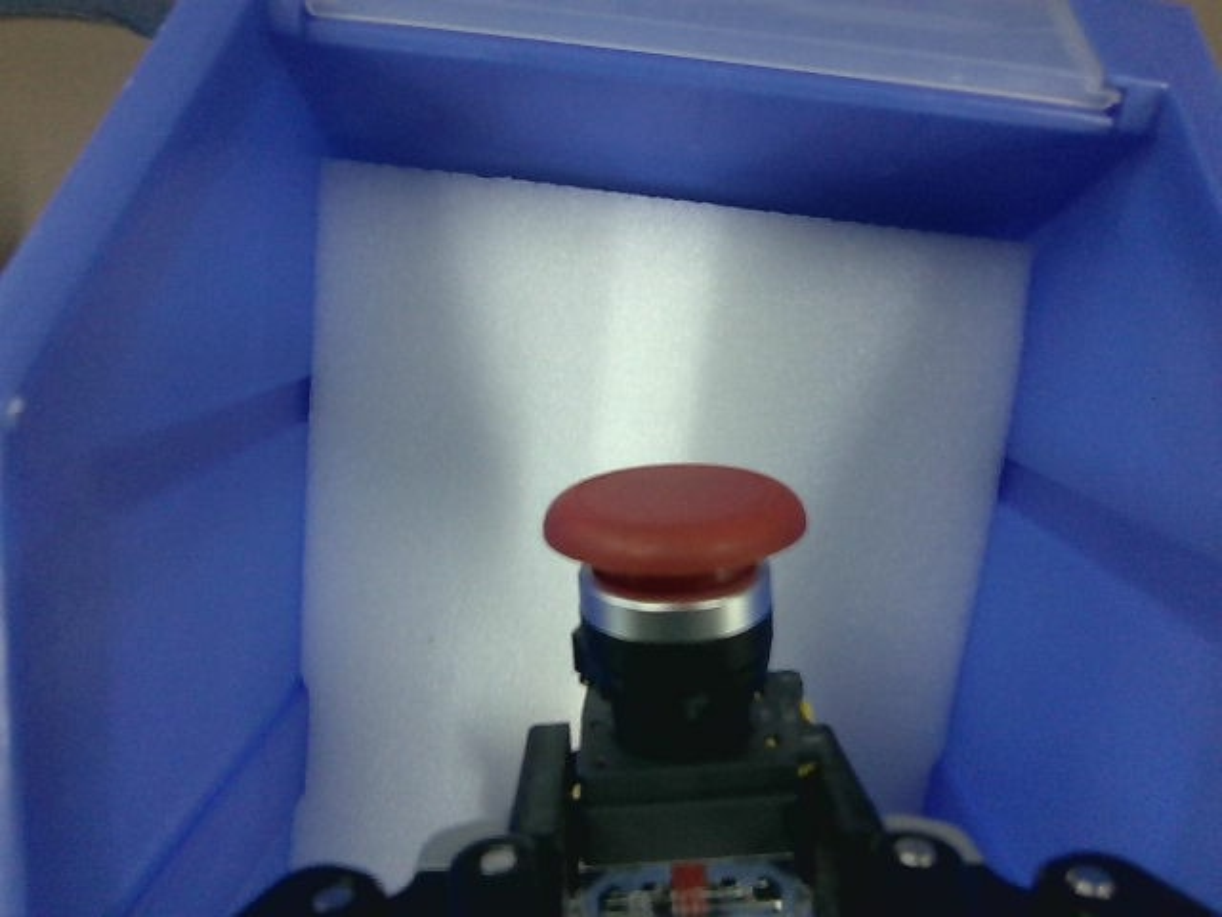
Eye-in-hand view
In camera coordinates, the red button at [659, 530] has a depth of 13 cm.
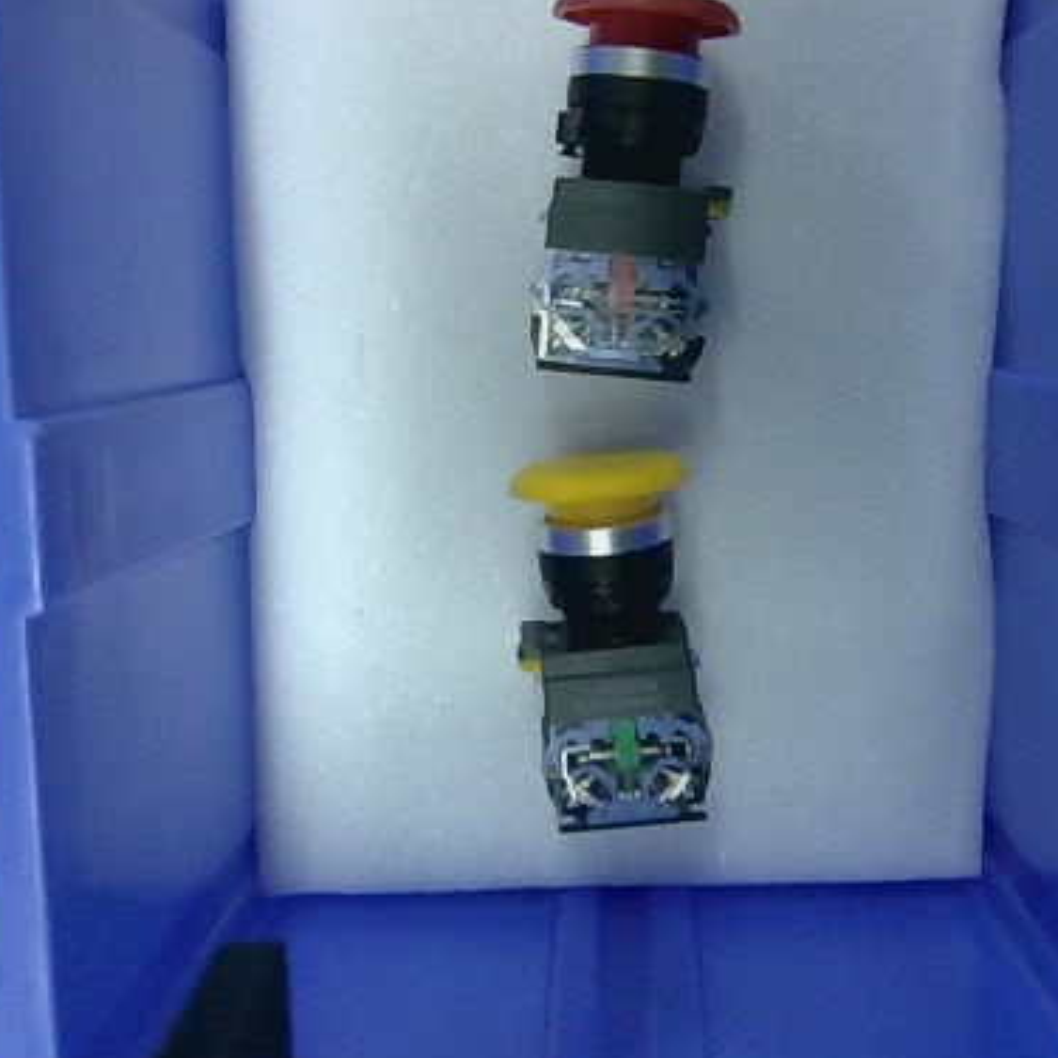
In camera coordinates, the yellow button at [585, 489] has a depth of 27 cm.
